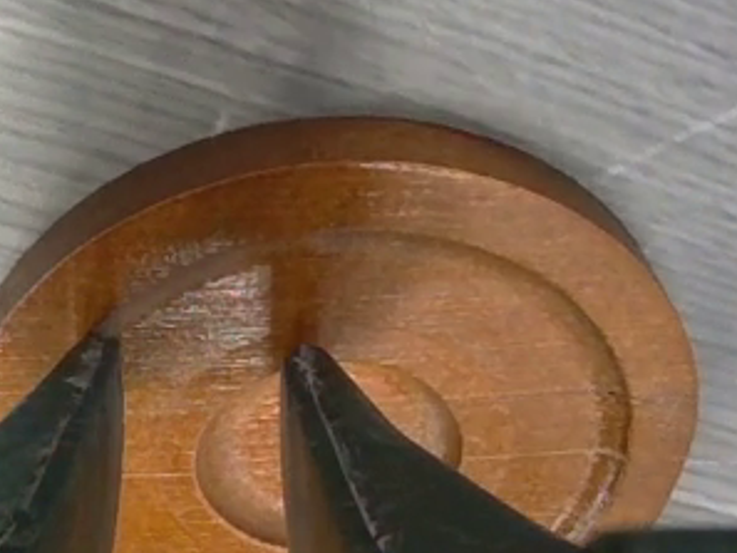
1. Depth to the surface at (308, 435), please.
approx. 4 inches
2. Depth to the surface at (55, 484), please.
approx. 4 inches
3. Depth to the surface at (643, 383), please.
approx. 6 inches
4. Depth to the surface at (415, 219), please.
approx. 6 inches
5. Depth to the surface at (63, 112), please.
approx. 5 inches
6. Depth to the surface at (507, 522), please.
approx. 3 inches
